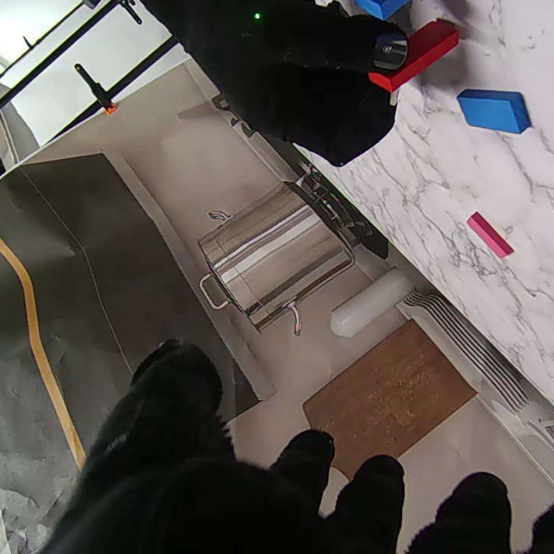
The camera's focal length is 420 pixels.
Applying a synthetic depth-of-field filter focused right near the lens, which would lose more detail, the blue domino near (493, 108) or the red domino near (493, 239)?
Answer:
the red domino
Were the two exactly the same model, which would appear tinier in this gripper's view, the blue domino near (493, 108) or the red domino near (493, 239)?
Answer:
the red domino
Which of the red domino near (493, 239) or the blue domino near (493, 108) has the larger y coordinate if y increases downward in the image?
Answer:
the red domino
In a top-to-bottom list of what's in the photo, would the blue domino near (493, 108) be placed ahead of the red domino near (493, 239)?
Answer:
yes
